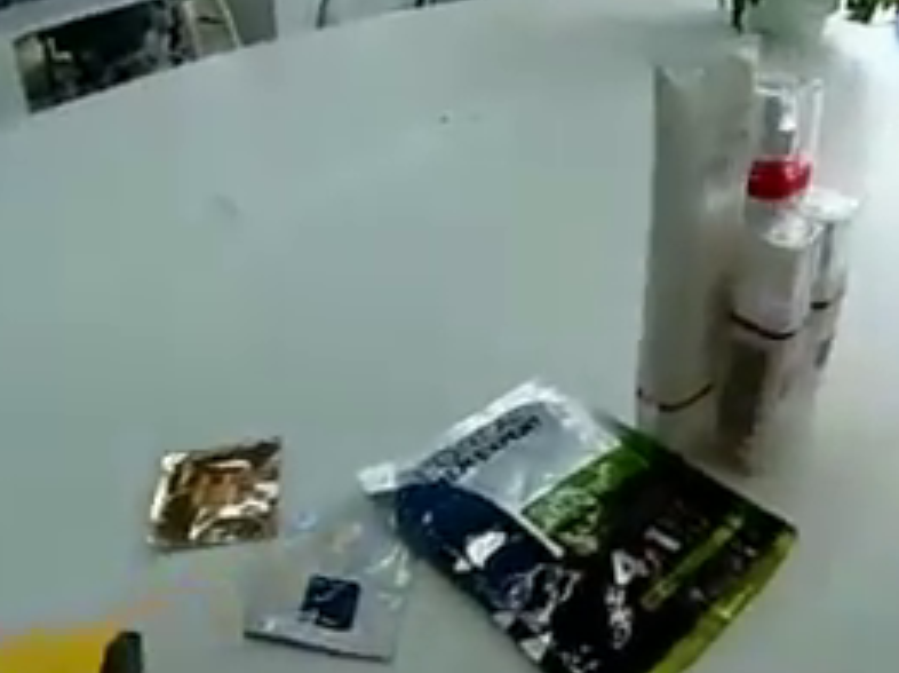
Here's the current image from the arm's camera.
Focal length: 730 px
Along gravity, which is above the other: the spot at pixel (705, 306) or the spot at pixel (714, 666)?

the spot at pixel (705, 306)

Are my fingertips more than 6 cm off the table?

yes

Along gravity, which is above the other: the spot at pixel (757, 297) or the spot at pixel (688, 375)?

the spot at pixel (757, 297)

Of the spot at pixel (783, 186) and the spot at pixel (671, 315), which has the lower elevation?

the spot at pixel (671, 315)

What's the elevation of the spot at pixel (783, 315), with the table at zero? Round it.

9 cm

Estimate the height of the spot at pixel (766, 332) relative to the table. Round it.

8 cm

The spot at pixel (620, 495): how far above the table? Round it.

0 cm

